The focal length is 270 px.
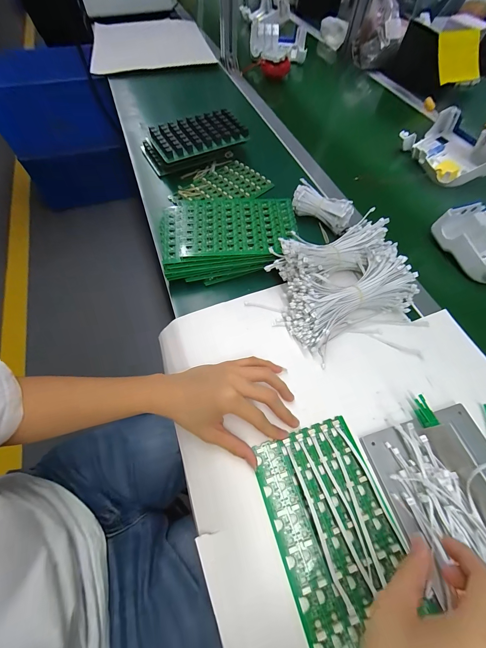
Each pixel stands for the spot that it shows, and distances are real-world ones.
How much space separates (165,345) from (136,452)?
0.194 m

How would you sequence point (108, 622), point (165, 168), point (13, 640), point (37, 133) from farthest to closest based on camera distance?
point (37, 133) > point (165, 168) > point (108, 622) > point (13, 640)

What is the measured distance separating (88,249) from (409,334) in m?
2.028

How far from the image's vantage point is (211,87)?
2.573ft

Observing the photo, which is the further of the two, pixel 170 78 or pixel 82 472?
pixel 170 78

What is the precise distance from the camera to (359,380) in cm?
35.5

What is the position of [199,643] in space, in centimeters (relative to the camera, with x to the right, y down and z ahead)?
(-5.4, 39.8, 33.3)

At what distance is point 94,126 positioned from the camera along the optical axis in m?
1.370

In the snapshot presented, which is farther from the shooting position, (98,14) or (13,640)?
(98,14)

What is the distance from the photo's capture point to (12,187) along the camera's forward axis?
1.623 metres

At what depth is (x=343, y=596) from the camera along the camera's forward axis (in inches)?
9.80

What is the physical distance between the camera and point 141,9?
1025 mm

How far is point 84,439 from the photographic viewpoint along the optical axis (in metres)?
0.487

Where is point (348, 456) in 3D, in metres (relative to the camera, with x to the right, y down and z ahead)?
(0.121, 0.152, 0.307)

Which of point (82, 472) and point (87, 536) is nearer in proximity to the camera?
point (87, 536)

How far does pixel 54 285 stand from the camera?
2016 mm

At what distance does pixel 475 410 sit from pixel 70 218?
2.167 m

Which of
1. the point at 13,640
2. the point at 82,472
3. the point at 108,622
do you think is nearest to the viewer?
the point at 13,640

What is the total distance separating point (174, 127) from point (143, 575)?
2.565 feet

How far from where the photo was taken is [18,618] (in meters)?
0.229

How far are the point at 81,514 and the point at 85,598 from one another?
3.45 inches

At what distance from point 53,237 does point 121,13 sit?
1.324 m

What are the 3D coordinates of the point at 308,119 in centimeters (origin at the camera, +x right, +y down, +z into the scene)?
(25.4, -79.4, 103.9)
